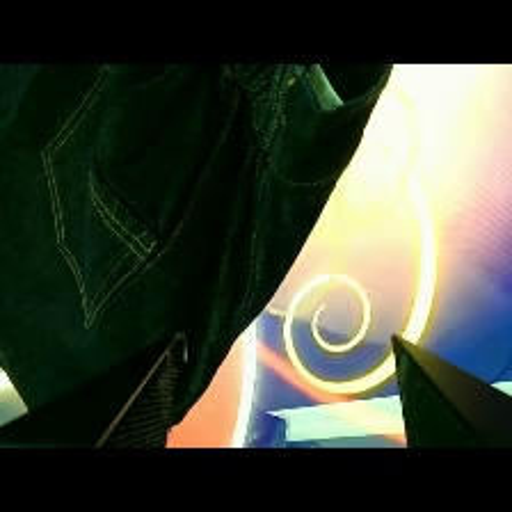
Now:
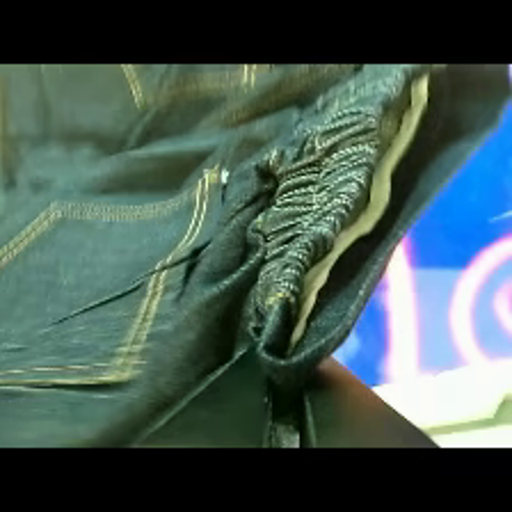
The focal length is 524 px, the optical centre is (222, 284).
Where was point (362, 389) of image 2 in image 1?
on the gripper
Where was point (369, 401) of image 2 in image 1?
on the gripper
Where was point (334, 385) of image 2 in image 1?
on the gripper
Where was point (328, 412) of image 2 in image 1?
on the gripper
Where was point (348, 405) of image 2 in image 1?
on the gripper
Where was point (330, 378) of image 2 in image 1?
on the gripper
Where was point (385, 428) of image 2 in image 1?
on the gripper
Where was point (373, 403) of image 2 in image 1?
on the gripper
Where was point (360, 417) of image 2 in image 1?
on the gripper
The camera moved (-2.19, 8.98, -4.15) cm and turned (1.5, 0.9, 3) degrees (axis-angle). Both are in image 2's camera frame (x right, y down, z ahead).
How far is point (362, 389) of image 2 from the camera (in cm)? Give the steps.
Match in image 1: it moves with the camera, so can't triangulate
Estimated depth ≈ 12.1 cm
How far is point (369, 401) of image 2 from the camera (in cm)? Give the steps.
Match in image 1: it moves with the camera, so can't triangulate
Estimated depth ≈ 11.5 cm
